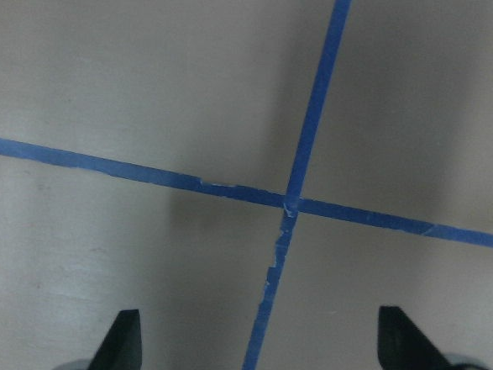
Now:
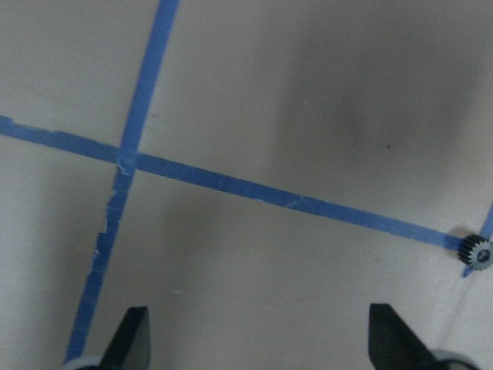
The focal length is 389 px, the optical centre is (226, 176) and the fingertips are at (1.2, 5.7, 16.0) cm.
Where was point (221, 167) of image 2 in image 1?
[368, 205]
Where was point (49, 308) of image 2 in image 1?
[227, 333]
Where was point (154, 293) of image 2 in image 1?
[313, 315]
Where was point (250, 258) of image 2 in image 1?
[393, 281]
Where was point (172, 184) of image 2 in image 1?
[328, 222]
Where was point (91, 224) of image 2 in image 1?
[262, 260]
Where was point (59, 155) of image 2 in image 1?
[237, 205]
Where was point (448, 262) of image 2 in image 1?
out of view
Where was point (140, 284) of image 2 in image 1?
[302, 308]
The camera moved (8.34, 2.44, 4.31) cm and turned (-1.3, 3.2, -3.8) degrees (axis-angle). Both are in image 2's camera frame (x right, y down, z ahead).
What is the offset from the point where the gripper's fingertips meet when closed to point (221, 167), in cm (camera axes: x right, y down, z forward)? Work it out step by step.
Same point in image 1: (368, 205)
Lens distortion: small
Without the rotation = (368, 205) rotated by (1.3, -3.2, 3.8) degrees = (342, 204)
Parallax in x = 342 - 221 = 121 px
Pixels from centre = 342 - 226 = 116 px
Depth = (focal length * move right - pixels from centre * move ahead) / parallax = (389 * 8.34 - 116 * 4.31) / 121 = (3244.26 - 499.96) / 121 = 2744.3 / 121 = 22.7 cm
Right of the camera = (x - centre x) * depth / focal length = (221 - 226) * 22.7 / 389 = -0.3 cm
Down from the camera = (y - centre y) * depth / focal length = (167 - 176) * 22.7 / 389 = -0.5 cm
Offset = (right, down, depth) - fingertips = (-0.3, -0.5, 22.7) - (1.2, 5.7, 16.0) = (-1.5, -6.2, 6.7) cm
Between the fingers? no
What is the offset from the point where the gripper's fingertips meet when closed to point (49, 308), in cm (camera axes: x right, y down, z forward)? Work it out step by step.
Same point in image 1: (227, 333)
Lens distortion: small
Without the rotation = (227, 333) rotated by (1.3, -3.2, 3.8) degrees = (195, 322)
Parallax in x = 195 - 49 = 146 px
Pixels from centre = 195 - 226 = -31 px
Depth = (focal length * move right - pixels from centre * move ahead) / parallax = (389 * 8.34 - (-31) * 4.31) / 146 = (3244.26 - (-133.61)) / 146 = 3377.87 / 146 = 23.1 cm
Right of the camera = (x - centre x) * depth / focal length = (49 - 226) * 23.1 / 389 = -10.5 cm
Down from the camera = (y - centre y) * depth / focal length = (308 - 176) * 23.1 / 389 = 7.8 cm
Offset = (right, down, depth) - fingertips = (-10.5, 7.8, 23.1) - (1.2, 5.7, 16.0) = (-11.7, 2.1, 7.1) cm
Between the fingers? no
